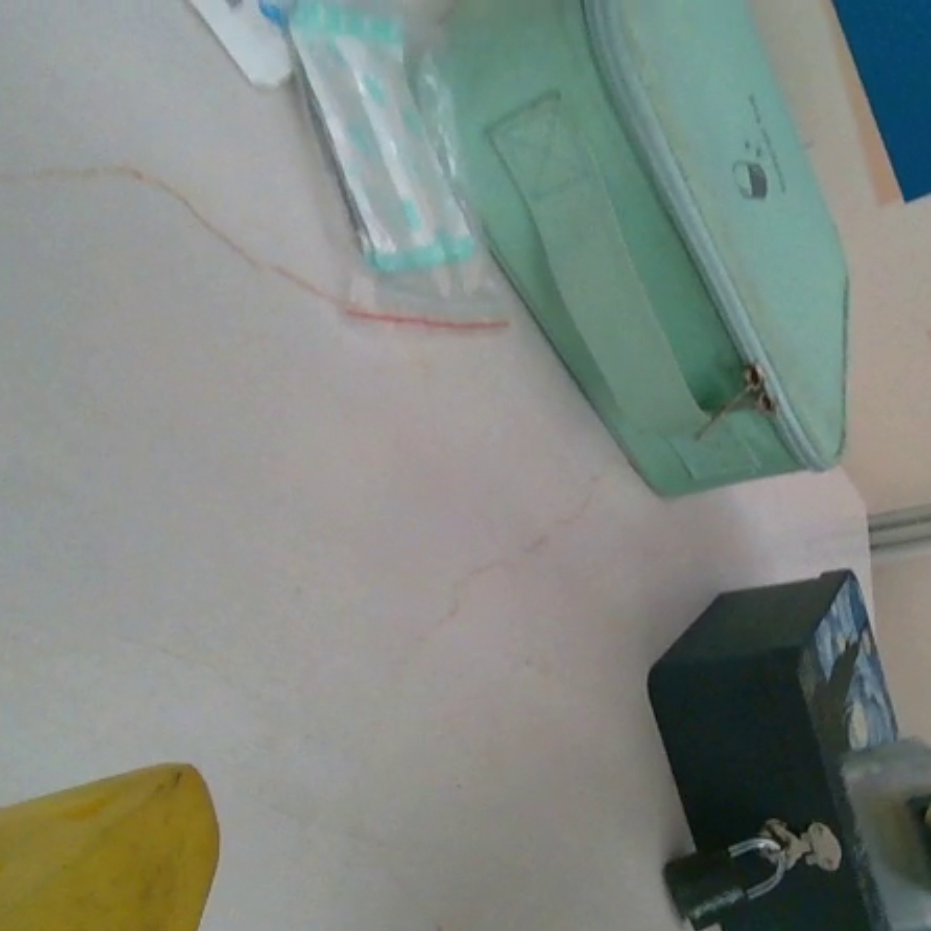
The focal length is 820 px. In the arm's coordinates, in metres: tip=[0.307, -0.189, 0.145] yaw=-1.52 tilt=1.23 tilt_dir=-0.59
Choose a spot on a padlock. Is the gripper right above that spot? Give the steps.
Padlock: at (712, 884)
Going straight down, the gripper lands at: (3, 828)
Error right in the image ≈ 0.277 m
Error up in the image ≈ -0.018 m
Image right, in the arm's axes = (cos(yaw), sin(yaw)) = (cos(-1.52), sin(-1.52)) = (0.051, -0.999)
Image up, in the arm's axes = (-sin(yaw), cos(yaw)) = (0.999, 0.051)
Move = error right × image right + error up × image up = 0.277 × (0.051, -0.999) + (-0.018) × (0.999, 0.051) = (-0.004, -0.278) m
Goal = tip + move = (0.307, -0.189) + (-0.004, -0.278) = (0.303, -0.467) m
Length of the move = √((-0.004)² + (-0.278)²) = 0.278 m
Lined up (within 0.02 m)? 0.278 ≥ 0.02, so no
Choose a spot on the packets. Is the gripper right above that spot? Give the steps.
Packets: at (383, 188)
Going straight down, the gripper lands at: (3, 828)
Error right in the image ≈ 0.064 m
Error up in the image ≈ 0.205 m
Image right, in the arm's axes = (cos(yaw), sin(yaw)) = (cos(-1.52), sin(-1.52)) = (0.051, -0.999)
Image up, in the arm's axes = (-sin(yaw), cos(yaw)) = (0.999, 0.051)
Move = error right × image right + error up × image up = 0.064 × (0.051, -0.999) + 0.205 × (0.999, 0.051) = (0.208, -0.053) m
Goal = tip + move = (0.307, -0.189) + (0.208, -0.053) = (0.515, -0.242) m
Length of the move = √(0.208² + (-0.053)²) = 0.215 m
Lined up (within 0.02 m)? 0.215 ≥ 0.02, so no
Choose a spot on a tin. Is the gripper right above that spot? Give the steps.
Tin: at (758, 700)
Going straight down, the gripper lands at: (3, 828)
Error right in the image ≈ 0.260 m
Error up in the image ≈ 0.055 m
Image right, in the arm's axes = (cos(yaw), sin(yaw)) = (cos(-1.52), sin(-1.52)) = (0.051, -0.999)
Image up, in the arm's axes = (-sin(yaw), cos(yaw)) = (0.999, 0.051)
Move = error right × image right + error up × image up = 0.260 × (0.051, -0.999) + 0.055 × (0.999, 0.051) = (0.068, -0.257) m
Goal = tip + move = (0.307, -0.189) + (0.068, -0.257) = (0.375, -0.446) m
Length of the move = √(0.068² + (-0.257)²) = 0.266 m
Lined up (within 0.02 m)? 0.266 ≥ 0.02, so no
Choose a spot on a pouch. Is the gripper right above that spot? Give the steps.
Pouch: at (675, 251)
Going straight down, the gripper lands at: (3, 828)
Error right in the image ≈ 0.152 m
Error up in the image ≈ 0.210 m
Image right, in the arm's axes = (cos(yaw), sin(yaw)) = (cos(-1.52), sin(-1.52)) = (0.051, -0.999)
Image up, in the arm's axes = (-sin(yaw), cos(yaw)) = (0.999, 0.051)
Move = error right × image right + error up × image up = 0.152 × (0.051, -0.999) + 0.210 × (0.999, 0.051) = (0.218, -0.141) m
Goal = tip + move = (0.307, -0.189) + (0.218, -0.141) = (0.525, -0.330) m
Length of the move = √(0.218² + (-0.141)²) = 0.260 m
Lined up (within 0.02 m)? 0.260 ≥ 0.02, so no
